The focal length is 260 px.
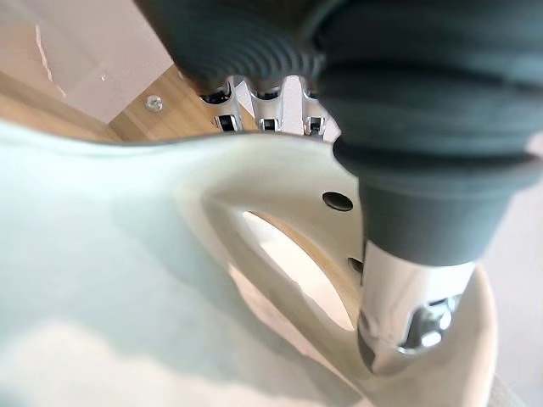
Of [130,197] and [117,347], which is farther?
[130,197]

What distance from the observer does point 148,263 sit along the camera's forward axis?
0.086 meters

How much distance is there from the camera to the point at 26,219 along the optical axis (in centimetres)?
7.4

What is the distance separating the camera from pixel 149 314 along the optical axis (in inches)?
3.05

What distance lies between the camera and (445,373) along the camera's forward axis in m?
0.076

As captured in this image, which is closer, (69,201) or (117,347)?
(117,347)

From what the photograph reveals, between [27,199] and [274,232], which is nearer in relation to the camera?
[27,199]

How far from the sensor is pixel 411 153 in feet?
0.143

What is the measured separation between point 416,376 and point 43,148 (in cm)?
13.4

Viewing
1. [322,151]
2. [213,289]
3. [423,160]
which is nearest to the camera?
[423,160]

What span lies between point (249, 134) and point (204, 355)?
69mm

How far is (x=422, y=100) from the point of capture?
0.038 metres

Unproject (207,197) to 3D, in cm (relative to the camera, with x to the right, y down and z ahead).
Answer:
(-2.6, -0.5, 9.4)

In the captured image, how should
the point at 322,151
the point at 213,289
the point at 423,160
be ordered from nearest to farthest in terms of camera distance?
the point at 423,160, the point at 322,151, the point at 213,289

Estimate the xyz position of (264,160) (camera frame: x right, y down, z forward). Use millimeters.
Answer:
(-5, -16, 81)

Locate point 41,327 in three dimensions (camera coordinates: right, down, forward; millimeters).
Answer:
(-59, 29, 63)

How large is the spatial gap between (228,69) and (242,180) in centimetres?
3.6

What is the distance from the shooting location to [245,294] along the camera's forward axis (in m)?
0.103

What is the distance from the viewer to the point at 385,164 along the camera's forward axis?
46mm

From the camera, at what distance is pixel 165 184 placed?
0.086 meters

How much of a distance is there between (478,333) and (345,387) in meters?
0.049

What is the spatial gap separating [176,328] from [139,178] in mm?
49
